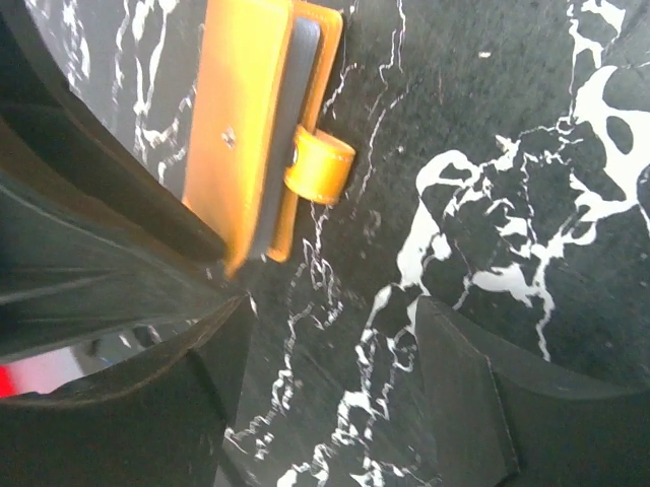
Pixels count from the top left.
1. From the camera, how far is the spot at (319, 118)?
Approx. 17.3cm.
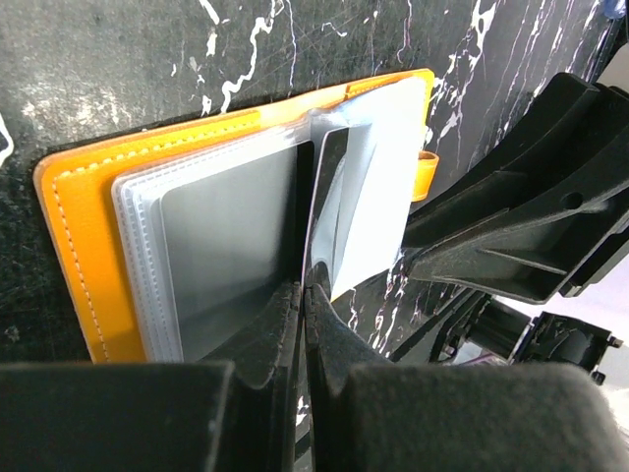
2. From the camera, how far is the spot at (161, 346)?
Approx. 12.2cm.
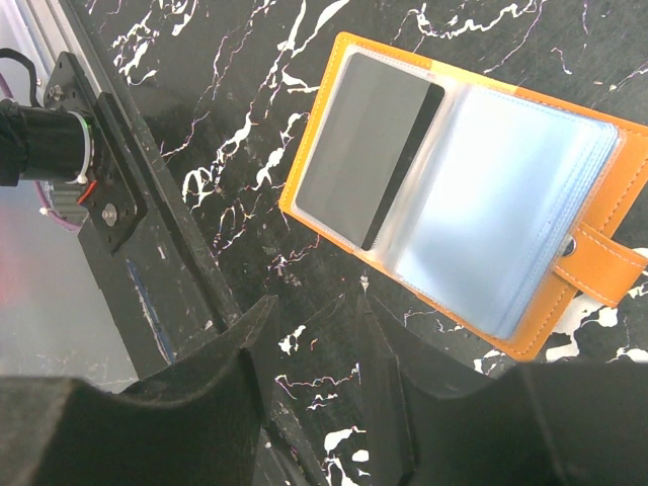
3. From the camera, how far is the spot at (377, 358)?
Approx. 10.1cm.
